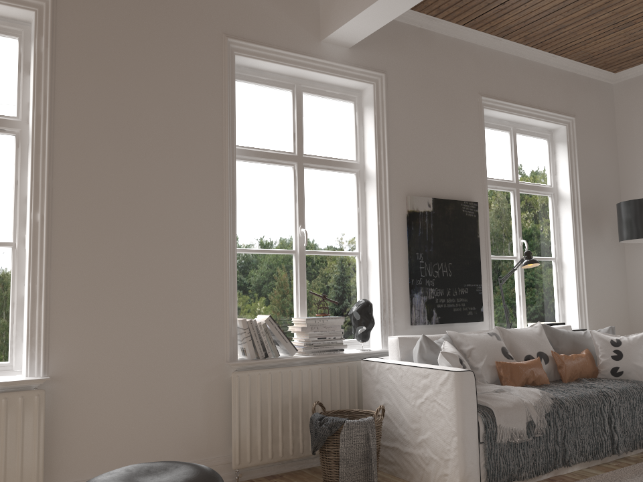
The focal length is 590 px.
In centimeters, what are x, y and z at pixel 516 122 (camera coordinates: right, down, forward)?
(171, -104, 521)

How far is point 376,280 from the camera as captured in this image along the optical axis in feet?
13.4

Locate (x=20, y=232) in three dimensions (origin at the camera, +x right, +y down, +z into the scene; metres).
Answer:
(-1.54, -0.04, 3.05)

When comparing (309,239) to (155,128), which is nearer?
(155,128)

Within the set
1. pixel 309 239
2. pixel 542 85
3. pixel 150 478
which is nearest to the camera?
pixel 150 478

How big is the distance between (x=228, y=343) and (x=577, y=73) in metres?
4.14

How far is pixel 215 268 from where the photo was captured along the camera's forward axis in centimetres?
341

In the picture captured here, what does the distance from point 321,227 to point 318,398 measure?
3.77 feet

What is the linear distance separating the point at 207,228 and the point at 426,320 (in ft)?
5.58

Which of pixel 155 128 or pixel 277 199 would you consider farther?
pixel 277 199

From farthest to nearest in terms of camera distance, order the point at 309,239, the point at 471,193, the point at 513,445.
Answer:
the point at 471,193 → the point at 309,239 → the point at 513,445

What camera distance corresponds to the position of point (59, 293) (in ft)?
9.72

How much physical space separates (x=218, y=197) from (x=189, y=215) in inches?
8.0

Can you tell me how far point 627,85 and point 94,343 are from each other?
521cm

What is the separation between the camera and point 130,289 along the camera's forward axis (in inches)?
124

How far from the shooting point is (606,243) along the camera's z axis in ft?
17.9

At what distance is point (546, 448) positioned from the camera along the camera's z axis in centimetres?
324

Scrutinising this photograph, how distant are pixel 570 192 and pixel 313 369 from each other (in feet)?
10.1

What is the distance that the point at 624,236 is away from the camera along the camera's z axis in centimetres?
485

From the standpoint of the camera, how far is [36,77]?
9.92 ft

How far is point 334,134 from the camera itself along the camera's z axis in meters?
4.20

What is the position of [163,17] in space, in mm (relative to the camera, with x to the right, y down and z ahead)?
(-899, -1273, 3388)

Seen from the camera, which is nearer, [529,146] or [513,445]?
[513,445]
